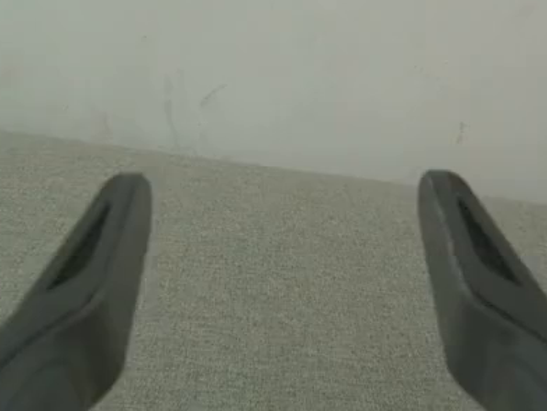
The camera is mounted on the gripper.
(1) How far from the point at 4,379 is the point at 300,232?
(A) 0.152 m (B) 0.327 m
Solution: B
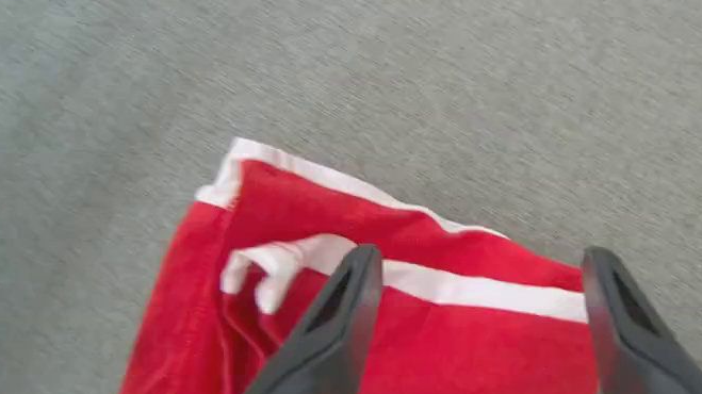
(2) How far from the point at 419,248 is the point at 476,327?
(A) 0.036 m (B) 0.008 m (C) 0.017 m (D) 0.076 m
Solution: A
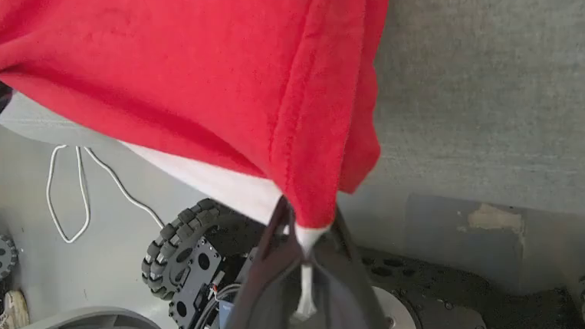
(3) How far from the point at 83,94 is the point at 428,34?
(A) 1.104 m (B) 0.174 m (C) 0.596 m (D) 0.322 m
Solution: B
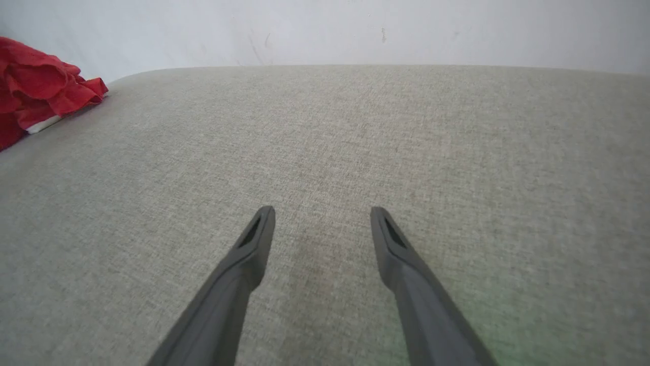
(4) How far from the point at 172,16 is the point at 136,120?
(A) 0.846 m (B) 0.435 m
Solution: B
